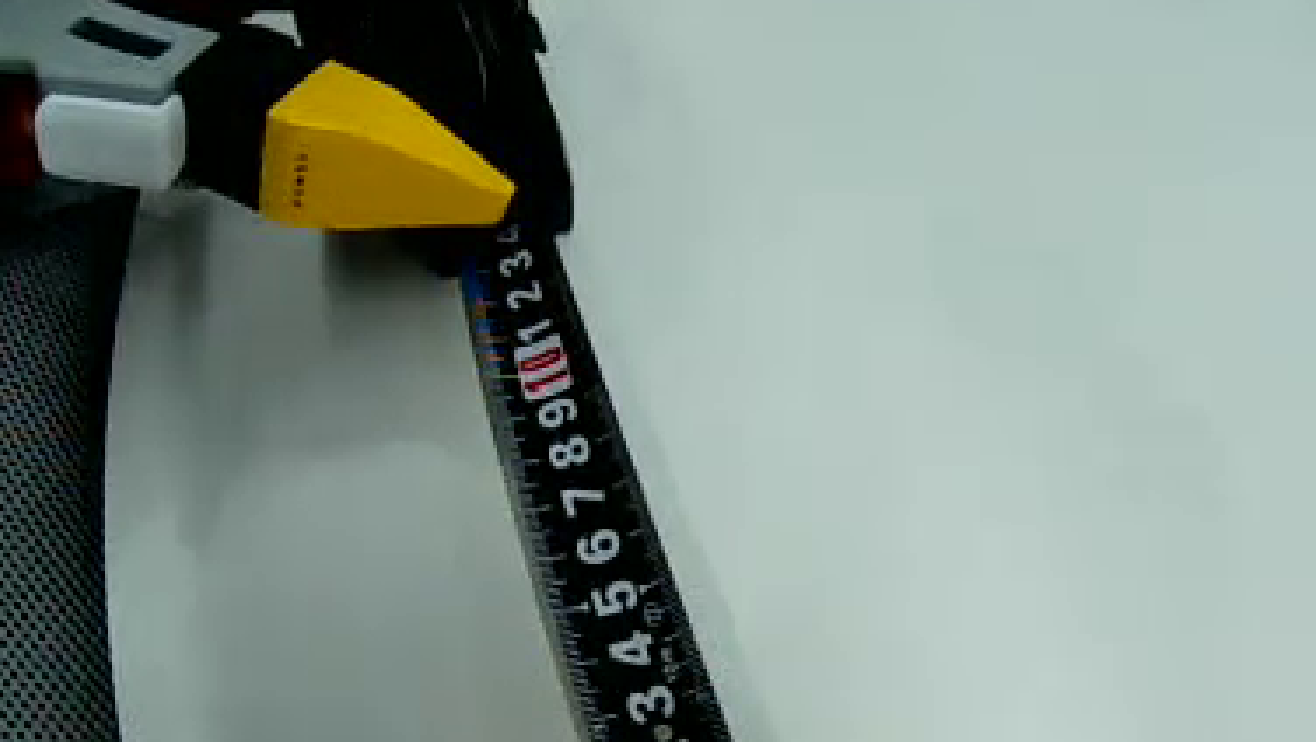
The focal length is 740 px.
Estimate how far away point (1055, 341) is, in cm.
15.5
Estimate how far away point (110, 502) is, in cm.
16.0
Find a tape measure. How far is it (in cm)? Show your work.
Position in the image: (635, 670)
Edge pixels: (536, 579), (655, 537)
Size in pixels = √((655 − 536)² + (579 − 537)²) = 126 px
True size ≈ 2.1 cm
Distance from the camera = focal length × true size / size in pixels = 740 × 2.1 / 126 = 12.3 cm
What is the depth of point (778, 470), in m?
0.149
